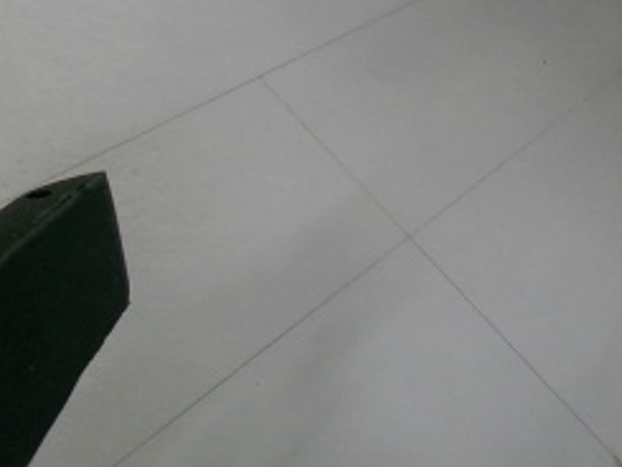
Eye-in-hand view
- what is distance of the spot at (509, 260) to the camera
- 20.8 centimeters
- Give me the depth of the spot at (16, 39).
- 22.3 centimeters
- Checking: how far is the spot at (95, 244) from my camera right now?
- 8.5 centimeters
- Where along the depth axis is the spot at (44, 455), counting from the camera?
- 15.7 centimeters
